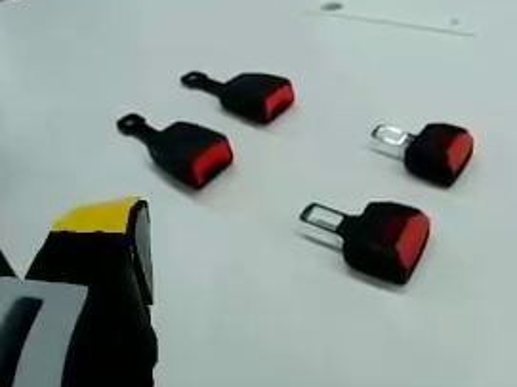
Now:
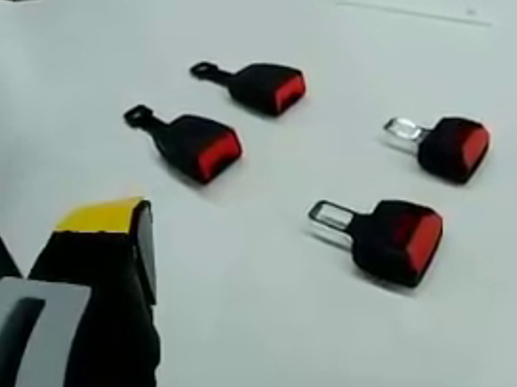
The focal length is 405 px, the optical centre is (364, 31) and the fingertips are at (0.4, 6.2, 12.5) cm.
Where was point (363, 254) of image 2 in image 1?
[353, 254]
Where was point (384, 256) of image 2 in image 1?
[374, 255]
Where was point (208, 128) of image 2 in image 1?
[201, 135]
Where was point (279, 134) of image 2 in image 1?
[269, 141]
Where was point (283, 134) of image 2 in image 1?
[273, 141]
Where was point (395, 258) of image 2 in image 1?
[385, 257]
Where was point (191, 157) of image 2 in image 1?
[184, 163]
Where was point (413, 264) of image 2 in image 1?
[402, 262]
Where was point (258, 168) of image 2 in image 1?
[250, 174]
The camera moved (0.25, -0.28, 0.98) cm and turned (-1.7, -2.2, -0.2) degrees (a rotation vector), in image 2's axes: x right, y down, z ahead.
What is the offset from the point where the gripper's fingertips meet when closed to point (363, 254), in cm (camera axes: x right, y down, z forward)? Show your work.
Same point in image 1: (353, 254)
Lens distortion: large, but it has little effect on this depth
With the camera's turn undone = (353, 254) rotated by (1.7, 2.2, 0.2) degrees = (368, 239)
Disparity in y = 239 - 254 = -15 px
Pixels from centre = 239 - 31 = 208 px
Depth = (focal length * move down - pixels from centre * move ahead) / disparity = (405 * (-0.28) - 208 * 0.98) / (-15) = (-113.4 - 203.84) / (-15) = -317.24 / (-15) = 21.1 cm
Right of the camera ≈ -0.1 cm
Down from the camera ≈ 13.1 cm
Offset = (right, down, depth) - fingertips = (-0.1, 13.1, 21.1) - (0.4, 6.2, 12.5) = (-0.5, 6.9, 8.6) cm
Between the fingers? no
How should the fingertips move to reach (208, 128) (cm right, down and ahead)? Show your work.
Same point in image 1: (201, 135)
Lens distortion: too large to triangulate
Depth ≈ 31.6 cm
Right of the camera ≈ -13.1 cm
Down from the camera ≈ 8.2 cm
Offset = (right, down, depth) - fingertips = (-13.1, 8.2, 31.6) - (0.4, 6.2, 12.5) = (-13.5, 2.0, 19.1) cm
Between the fingers? no
